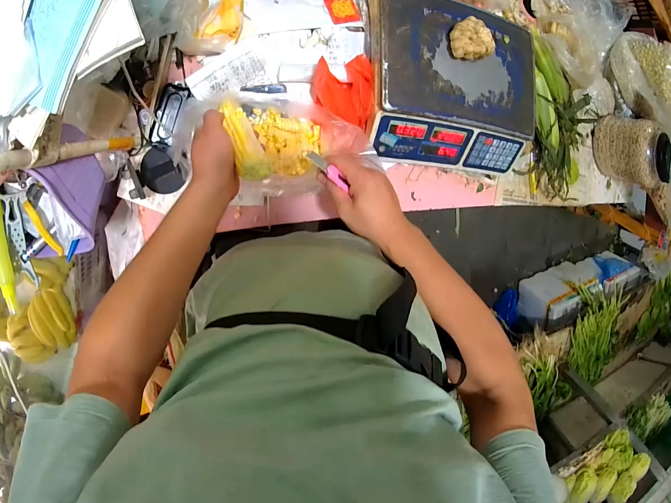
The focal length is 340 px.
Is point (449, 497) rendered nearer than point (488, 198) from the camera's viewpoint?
Yes

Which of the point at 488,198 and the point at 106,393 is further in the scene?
the point at 488,198

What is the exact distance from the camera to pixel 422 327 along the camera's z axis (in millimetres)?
339

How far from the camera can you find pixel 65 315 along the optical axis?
2.472ft

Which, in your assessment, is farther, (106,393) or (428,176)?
(428,176)

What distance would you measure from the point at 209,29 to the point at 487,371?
59.3cm

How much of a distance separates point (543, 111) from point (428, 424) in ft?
2.27

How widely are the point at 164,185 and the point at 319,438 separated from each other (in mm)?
508

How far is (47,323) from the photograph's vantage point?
70.6 centimetres

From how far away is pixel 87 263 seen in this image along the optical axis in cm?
92.3

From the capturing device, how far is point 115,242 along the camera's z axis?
84.0 cm

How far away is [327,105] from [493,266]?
153.9 centimetres

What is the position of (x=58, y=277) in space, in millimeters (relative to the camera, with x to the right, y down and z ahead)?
(-738, 62, 689)

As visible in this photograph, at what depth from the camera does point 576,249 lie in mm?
1807

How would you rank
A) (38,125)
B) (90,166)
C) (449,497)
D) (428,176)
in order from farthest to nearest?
(428,176)
(90,166)
(38,125)
(449,497)

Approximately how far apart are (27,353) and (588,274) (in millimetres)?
2922

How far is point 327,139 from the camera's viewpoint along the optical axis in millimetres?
519

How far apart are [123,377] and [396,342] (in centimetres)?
26.9

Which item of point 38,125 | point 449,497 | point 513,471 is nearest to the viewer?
point 449,497

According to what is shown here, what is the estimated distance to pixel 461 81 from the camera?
49.6 centimetres

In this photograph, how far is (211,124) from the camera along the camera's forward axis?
1.302 feet

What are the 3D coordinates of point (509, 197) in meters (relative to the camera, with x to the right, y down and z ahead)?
(0.409, -0.128, 0.714)

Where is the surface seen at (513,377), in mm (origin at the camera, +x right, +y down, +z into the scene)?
(213, 140, 337)
